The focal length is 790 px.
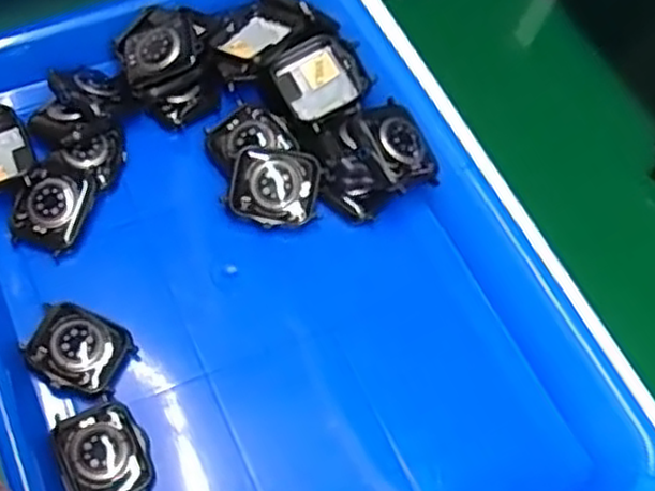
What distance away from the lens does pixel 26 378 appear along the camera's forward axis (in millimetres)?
338

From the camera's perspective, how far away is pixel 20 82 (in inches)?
16.07

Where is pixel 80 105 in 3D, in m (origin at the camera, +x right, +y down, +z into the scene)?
(-0.123, -0.071, 0.381)

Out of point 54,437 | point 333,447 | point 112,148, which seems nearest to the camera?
point 54,437

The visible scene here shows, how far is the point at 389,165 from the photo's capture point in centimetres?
38.5

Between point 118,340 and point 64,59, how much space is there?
0.551 feet

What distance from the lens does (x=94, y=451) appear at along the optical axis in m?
0.313

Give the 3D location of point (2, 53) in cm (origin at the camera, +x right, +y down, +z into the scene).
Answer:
(-17.3, -10.4, 40.2)

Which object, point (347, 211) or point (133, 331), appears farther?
point (347, 211)

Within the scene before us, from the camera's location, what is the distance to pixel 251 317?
37.4 centimetres

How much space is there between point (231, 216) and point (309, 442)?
11.6 centimetres

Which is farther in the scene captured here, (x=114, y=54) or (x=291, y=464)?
(x=114, y=54)

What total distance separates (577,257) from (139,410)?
0.725 meters

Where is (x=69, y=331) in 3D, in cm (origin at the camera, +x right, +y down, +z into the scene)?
(-11.5, 3.8, 33.8)

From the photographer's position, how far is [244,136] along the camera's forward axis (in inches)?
15.74

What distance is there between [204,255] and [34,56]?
147 mm

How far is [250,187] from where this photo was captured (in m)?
0.383

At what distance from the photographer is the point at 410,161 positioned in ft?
1.284

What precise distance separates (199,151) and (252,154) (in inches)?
1.49

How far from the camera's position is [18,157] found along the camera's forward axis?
0.374 meters

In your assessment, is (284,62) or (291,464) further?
(284,62)

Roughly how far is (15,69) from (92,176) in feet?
0.270

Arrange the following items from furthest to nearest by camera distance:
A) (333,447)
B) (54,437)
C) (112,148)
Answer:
(112,148), (333,447), (54,437)
